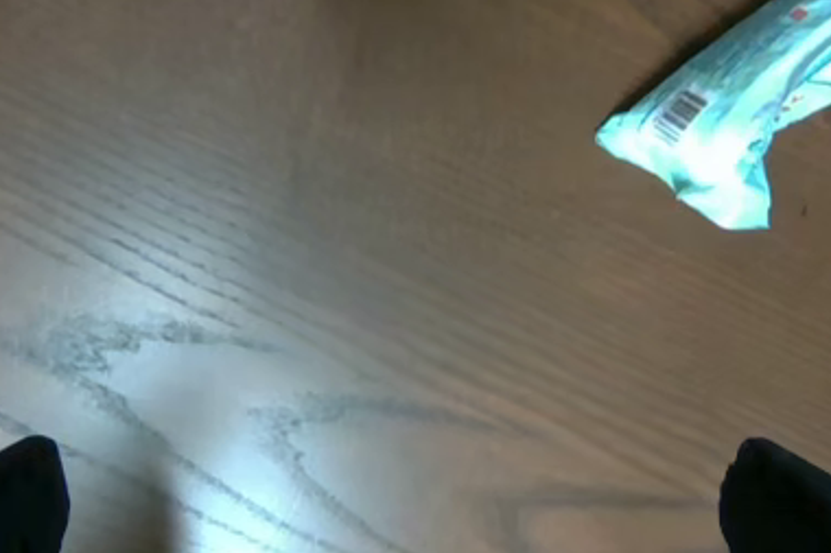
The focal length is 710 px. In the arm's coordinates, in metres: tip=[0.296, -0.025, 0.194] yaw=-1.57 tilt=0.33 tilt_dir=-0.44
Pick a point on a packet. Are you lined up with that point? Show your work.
Packet: at (816, 51)
Going straight down, the gripper lands at: (318, 229)
Offset right in the picture ~ 0.182 m
Offset up in the picture ~ 0.074 m
Picture right, in the arm's axes = (cos(yaw), sin(yaw)) = (cos(-1.57), sin(-1.57)) = (0.001, -1.000)
Picture up, in the arm's axes = (-sin(yaw), cos(yaw)) = (1.000, 0.001)
Move = offset right * picture right + offset up * picture up = 0.182 * (0.001, -1.000) + 0.074 * (1.000, 0.001) = (0.074, -0.182) m
Target = tip + move = (0.296, -0.025) + (0.074, -0.182) = (0.370, -0.207) m
Distance to move = sqrt(0.074**2 + (-0.182)**2) = 0.196 m
Lined up (within 0.02 m)? 0.196 >= 0.02, so no
